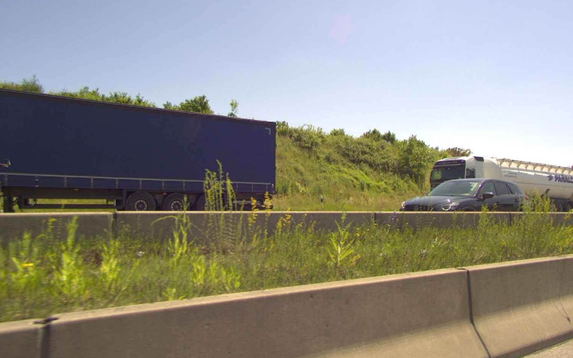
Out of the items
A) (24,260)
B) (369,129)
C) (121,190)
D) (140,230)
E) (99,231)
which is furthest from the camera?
(369,129)

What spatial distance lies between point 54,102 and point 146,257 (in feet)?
36.4

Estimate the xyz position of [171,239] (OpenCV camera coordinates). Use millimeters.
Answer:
(-1165, 583, 3710)

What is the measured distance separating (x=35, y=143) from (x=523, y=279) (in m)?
13.0

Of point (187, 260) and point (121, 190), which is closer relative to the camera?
point (187, 260)

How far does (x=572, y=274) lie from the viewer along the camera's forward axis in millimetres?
4873

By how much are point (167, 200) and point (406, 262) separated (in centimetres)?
1186

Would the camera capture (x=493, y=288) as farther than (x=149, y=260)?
Yes

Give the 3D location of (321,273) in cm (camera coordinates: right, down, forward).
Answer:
(28, 75, 307)

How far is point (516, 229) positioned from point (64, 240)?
637 centimetres

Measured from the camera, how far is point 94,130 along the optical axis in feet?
41.0

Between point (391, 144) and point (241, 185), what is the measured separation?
119 feet

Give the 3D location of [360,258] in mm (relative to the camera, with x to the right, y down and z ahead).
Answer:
(714, 749, 3636)

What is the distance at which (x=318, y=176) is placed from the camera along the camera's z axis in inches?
1345

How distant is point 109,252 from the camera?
10.6ft

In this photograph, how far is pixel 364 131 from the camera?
53491 mm

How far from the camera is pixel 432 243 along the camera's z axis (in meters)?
4.61

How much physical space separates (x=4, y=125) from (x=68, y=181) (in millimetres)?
2330

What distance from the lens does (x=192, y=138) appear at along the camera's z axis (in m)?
14.3

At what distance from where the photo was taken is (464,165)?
913 inches

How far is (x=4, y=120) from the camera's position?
11149 mm

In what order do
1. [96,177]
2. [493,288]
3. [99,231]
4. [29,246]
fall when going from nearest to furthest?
[29,246]
[99,231]
[493,288]
[96,177]

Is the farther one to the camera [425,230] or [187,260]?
[425,230]
